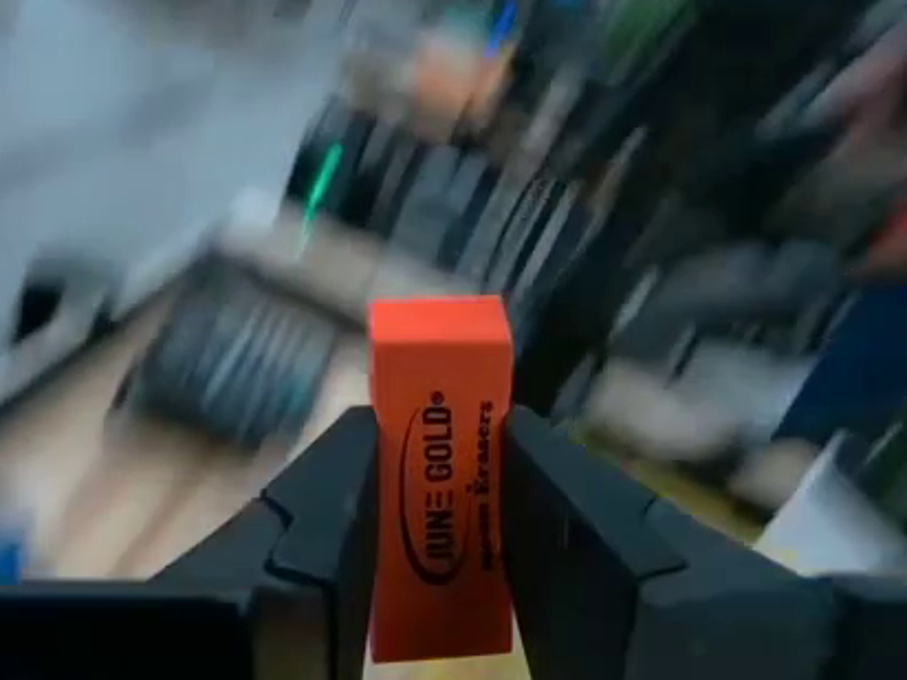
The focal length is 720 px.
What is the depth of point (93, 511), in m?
0.486
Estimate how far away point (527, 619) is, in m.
0.088
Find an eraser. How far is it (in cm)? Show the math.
Pixel: (439, 465)
Opposite edges: (440, 298), (440, 659)
Span in pixels = 659 − 298 = 361 px
Physical span ≈ 5.2 cm
Distance from the camera = focal length × physical span ÷ span in pixels = 720 × 5.2 ÷ 361 = 10.4 cm
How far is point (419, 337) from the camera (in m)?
0.099
